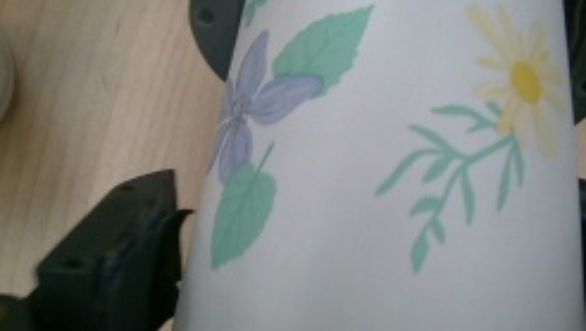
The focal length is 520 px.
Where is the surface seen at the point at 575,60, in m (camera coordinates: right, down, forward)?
(0.049, -0.018, 0.089)

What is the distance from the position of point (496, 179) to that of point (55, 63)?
195 mm

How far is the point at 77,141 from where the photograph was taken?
0.652 ft

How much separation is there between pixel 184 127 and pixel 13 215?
2.76 inches

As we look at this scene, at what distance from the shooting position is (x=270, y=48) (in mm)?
67

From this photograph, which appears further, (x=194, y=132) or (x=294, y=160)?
(x=194, y=132)

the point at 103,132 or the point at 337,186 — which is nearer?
the point at 337,186

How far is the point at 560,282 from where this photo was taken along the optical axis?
0.060 m

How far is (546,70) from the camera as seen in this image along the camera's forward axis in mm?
66

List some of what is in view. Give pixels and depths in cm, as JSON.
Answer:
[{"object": "cup", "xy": [394, 208], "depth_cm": 5.4}]

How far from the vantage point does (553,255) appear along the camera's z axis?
60mm

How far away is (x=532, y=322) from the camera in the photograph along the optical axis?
0.181ft

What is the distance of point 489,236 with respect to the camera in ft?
0.181

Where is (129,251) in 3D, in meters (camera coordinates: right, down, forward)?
(-0.022, 0.011, 0.068)

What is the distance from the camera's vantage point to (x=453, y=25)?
6.1 centimetres

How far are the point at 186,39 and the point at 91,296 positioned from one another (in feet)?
0.552

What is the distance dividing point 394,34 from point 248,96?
0.019 m

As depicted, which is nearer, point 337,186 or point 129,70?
point 337,186
